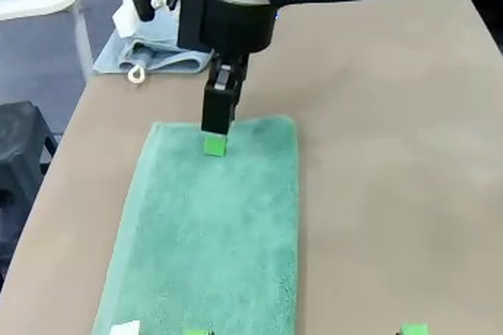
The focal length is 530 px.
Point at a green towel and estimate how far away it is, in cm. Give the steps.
Location: (206, 251)
Endpoints: (109, 265), (296, 275)
Apparent span = √((296 - 109)² + (275 - 265)²) = 187 px
Real span ≈ 17.5 cm
Depth = focal length × real span / apparent span = 530 × 17.5 / 187 = 49.6 cm
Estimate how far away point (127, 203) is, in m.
0.523
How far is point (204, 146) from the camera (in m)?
0.572
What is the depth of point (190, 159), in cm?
57.0
